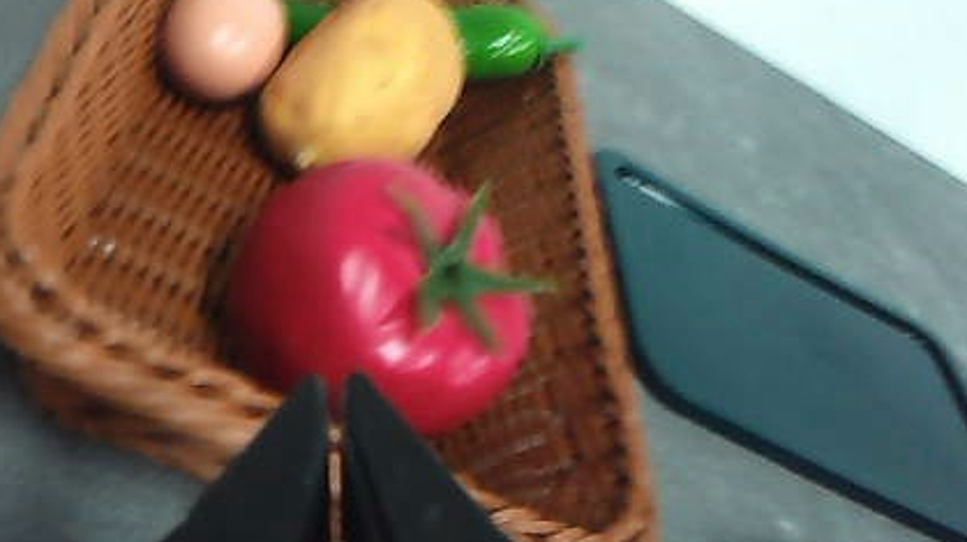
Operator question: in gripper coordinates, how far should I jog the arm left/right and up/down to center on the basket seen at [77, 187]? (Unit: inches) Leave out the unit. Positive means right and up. [-3.0, -1.7]
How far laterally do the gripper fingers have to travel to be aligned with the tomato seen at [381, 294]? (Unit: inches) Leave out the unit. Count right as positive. 0.4
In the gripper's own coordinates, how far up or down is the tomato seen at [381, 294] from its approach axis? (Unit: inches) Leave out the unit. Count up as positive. -2.2
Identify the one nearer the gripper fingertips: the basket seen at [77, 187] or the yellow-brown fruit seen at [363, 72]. basket
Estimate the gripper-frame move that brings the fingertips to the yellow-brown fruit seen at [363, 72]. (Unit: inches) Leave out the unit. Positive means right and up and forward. [0.3, -1.0, 9.1]
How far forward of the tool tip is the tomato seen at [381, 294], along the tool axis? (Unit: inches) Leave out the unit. 5.2
